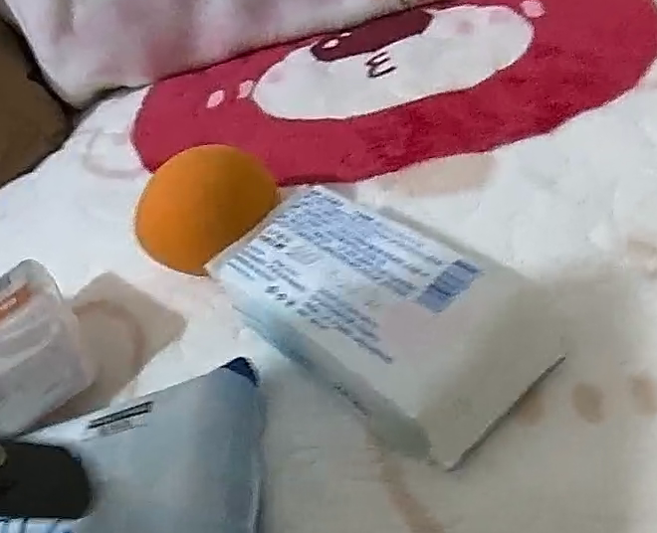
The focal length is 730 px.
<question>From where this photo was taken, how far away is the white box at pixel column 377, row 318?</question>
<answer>The white box at pixel column 377, row 318 lies at roughly 164 mm from the camera.</answer>
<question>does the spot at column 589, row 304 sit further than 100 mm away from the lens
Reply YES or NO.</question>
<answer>YES</answer>
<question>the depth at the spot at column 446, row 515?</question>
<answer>The spot at column 446, row 515 has a depth from the camera of 142 mm.</answer>
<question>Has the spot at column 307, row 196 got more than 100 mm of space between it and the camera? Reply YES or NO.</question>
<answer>YES</answer>
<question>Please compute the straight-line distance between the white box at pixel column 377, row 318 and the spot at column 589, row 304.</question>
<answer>The straight-line distance between the white box at pixel column 377, row 318 and the spot at column 589, row 304 is 51 mm.</answer>
